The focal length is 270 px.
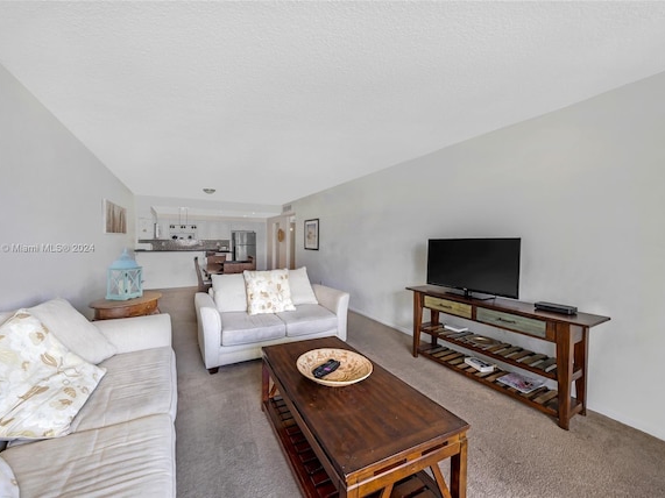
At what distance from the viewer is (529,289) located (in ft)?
7.90

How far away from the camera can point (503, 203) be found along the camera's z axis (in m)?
2.58

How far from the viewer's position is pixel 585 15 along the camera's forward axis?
1.30 meters

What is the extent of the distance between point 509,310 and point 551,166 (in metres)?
1.19

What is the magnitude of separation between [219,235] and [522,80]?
812 centimetres

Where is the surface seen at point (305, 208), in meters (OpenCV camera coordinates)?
(-0.64, -0.90, 6.09)

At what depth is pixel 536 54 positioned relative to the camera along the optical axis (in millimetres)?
1537

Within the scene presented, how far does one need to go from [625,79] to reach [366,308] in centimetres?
339

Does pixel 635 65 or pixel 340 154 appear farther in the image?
pixel 340 154

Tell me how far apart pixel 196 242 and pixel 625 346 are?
7581 millimetres

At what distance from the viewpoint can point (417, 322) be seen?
284 centimetres

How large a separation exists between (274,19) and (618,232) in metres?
2.48

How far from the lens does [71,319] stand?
1525mm

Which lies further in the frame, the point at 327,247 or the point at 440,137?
the point at 327,247

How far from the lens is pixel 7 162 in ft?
4.87

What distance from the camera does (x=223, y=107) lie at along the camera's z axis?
78.2 inches

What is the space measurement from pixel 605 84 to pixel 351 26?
1.80 m

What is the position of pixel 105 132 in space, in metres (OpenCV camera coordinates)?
(-2.07, -1.06, 2.35)

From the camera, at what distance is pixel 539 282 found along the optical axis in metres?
2.34

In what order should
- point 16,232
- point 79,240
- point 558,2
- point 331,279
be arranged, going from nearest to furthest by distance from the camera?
1. point 558,2
2. point 16,232
3. point 79,240
4. point 331,279

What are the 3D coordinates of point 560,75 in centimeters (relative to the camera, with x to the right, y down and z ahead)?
(139, -107, 176)

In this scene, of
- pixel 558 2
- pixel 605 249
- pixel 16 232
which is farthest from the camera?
pixel 605 249

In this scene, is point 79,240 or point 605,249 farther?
point 79,240
